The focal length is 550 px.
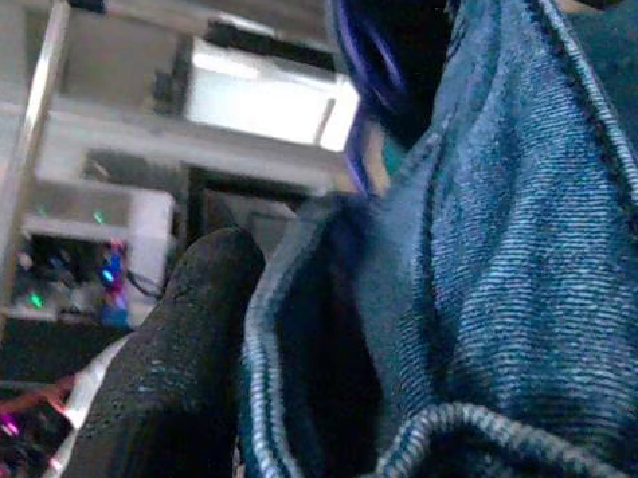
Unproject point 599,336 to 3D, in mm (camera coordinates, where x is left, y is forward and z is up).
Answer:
(-30, 59, -10)

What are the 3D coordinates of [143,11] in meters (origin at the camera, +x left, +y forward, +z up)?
(0.210, 0.630, 0.271)

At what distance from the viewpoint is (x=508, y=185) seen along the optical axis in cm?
7.2

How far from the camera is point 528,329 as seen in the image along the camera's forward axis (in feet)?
0.20

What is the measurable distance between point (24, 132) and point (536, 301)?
649 millimetres

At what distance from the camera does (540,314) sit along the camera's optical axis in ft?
0.20

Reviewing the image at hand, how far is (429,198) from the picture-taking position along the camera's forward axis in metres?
0.09

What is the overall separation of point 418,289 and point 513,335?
15 millimetres

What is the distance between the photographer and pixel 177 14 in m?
0.64

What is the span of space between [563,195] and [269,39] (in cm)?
65.0

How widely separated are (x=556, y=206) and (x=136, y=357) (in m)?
0.05

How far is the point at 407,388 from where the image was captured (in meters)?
0.07

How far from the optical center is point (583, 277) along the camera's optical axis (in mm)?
61

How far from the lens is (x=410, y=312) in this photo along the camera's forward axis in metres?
0.07
